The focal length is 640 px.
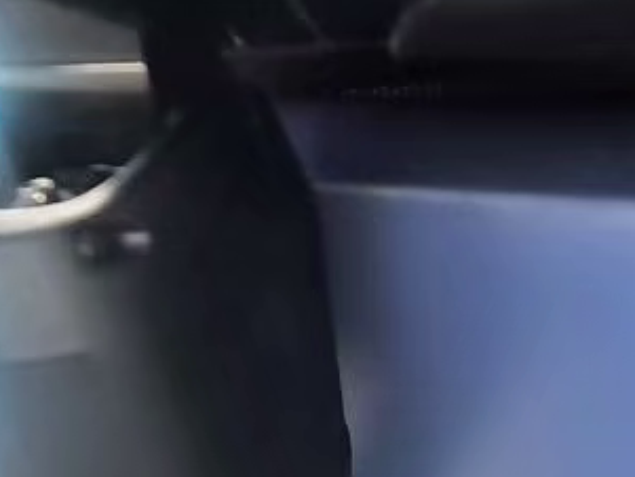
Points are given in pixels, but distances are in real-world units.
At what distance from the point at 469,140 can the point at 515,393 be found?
0.095 ft

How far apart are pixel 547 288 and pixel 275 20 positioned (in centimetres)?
3.6

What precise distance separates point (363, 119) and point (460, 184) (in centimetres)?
1.8

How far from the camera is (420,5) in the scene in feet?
0.177

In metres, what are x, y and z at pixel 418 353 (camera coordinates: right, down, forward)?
(0.011, 0.013, 0.071)

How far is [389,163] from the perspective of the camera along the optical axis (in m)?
0.068

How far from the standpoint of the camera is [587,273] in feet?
0.196

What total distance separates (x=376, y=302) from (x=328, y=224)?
10 millimetres

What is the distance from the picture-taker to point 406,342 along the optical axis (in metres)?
0.071

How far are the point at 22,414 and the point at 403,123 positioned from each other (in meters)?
0.047

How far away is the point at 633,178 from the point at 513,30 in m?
0.019

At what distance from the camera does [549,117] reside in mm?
70

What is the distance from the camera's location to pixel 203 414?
5.6cm

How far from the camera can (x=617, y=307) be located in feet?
0.197

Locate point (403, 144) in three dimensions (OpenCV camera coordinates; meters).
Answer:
(0.010, -0.010, 0.070)

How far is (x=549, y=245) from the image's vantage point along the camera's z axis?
0.060 m

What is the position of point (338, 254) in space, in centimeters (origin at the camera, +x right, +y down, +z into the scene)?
(0.2, 0.2, 7.0)

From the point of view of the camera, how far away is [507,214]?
0.198 feet
